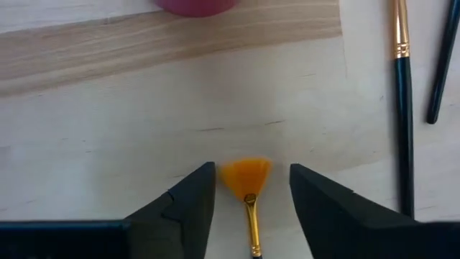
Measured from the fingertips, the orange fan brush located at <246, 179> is 0.7 inches away.
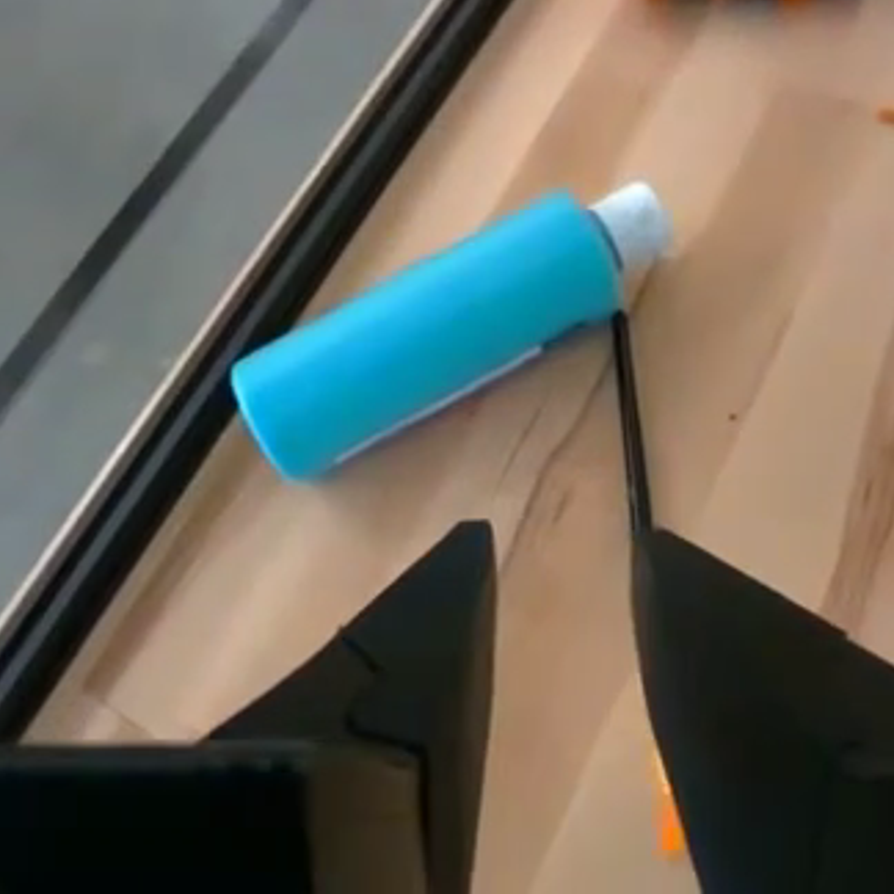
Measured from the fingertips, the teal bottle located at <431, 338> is 7.9 inches away.
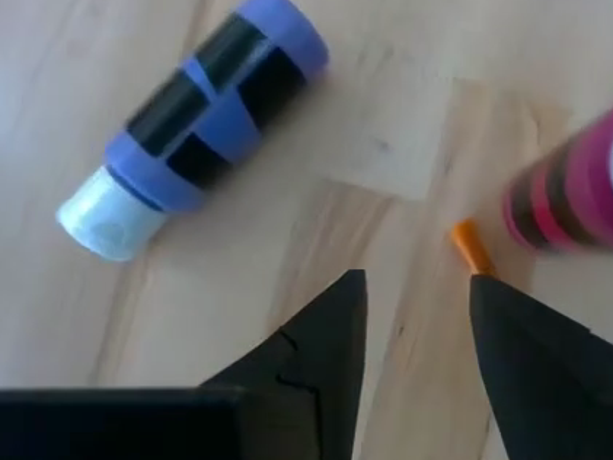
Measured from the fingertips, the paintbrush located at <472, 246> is 2.3 inches away.
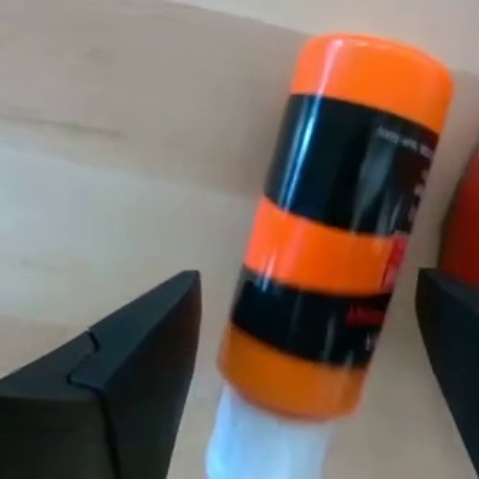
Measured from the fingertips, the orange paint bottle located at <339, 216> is 1.1 inches away.
